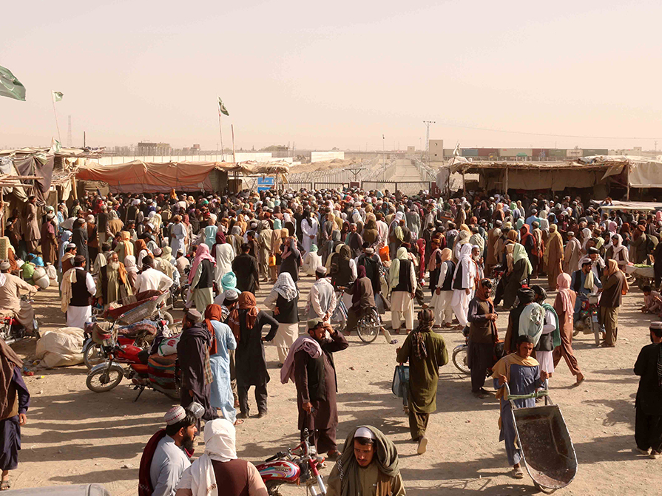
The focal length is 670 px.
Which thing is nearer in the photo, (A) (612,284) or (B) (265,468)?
(B) (265,468)

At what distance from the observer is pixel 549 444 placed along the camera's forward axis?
5.84 metres

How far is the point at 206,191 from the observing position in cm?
2863

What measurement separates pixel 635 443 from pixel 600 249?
7.61 meters

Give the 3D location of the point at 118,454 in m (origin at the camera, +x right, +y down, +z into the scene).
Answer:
(-2.09, 2.04, 6.75)

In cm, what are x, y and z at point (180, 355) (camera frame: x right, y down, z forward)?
(-144, 103, 651)

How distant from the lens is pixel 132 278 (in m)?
11.4

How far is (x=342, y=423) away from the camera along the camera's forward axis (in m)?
7.46

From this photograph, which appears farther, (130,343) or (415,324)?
(415,324)

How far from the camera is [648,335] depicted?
1103 cm

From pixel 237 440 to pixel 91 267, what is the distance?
35.8 feet

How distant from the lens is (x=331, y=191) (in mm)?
30698

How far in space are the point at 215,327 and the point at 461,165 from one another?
19.3m

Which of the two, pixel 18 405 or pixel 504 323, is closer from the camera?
pixel 18 405

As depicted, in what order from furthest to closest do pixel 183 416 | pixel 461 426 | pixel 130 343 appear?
pixel 130 343, pixel 461 426, pixel 183 416

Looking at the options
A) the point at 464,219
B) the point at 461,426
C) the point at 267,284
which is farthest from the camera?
the point at 464,219

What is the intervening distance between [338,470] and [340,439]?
2.97 meters

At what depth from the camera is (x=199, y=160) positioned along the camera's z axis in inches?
3121

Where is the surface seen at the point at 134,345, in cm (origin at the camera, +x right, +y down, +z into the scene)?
(-251, 125, 878)

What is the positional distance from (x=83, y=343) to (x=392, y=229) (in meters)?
7.87

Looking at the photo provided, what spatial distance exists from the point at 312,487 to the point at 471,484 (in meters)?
1.70

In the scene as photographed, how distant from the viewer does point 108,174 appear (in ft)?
89.7

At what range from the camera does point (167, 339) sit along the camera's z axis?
802 centimetres
